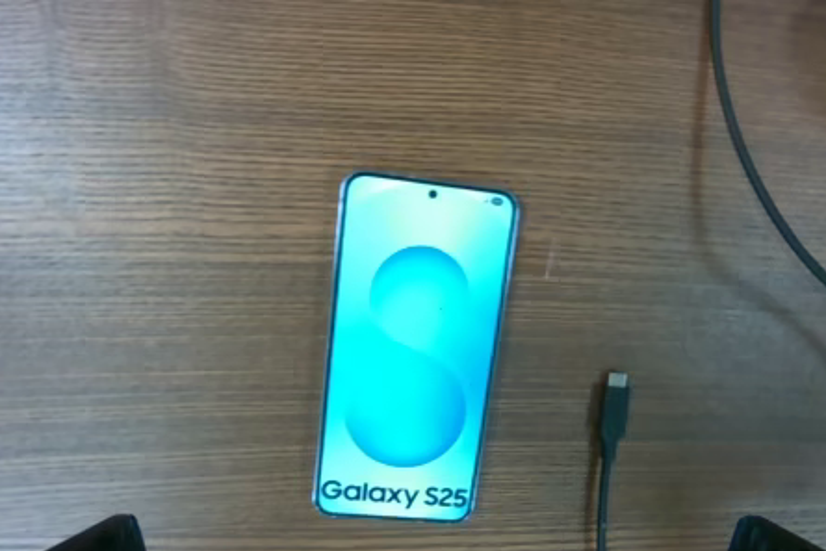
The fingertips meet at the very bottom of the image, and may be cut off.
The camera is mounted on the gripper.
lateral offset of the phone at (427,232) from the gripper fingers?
left 0.006 metres
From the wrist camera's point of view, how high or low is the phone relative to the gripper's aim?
up 0.003 metres
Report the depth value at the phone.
0.241 metres
